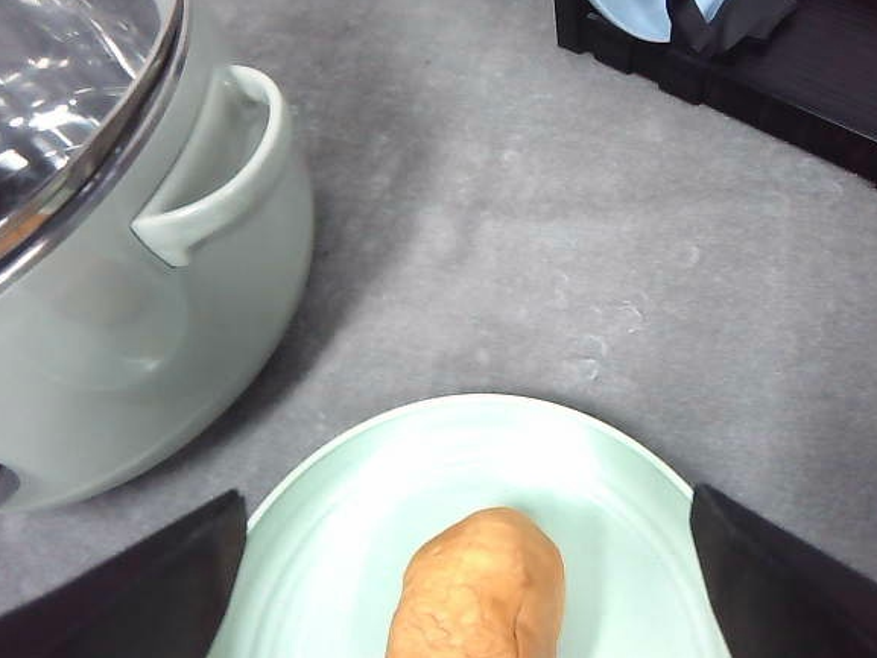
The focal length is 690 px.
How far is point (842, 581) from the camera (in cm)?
9.1
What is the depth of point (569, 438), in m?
0.268
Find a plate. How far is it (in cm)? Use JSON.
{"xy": [301, 637], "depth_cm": 26.4}
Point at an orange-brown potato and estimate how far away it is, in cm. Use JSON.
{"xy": [474, 629], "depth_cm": 20.5}
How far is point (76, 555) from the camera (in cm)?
30.2
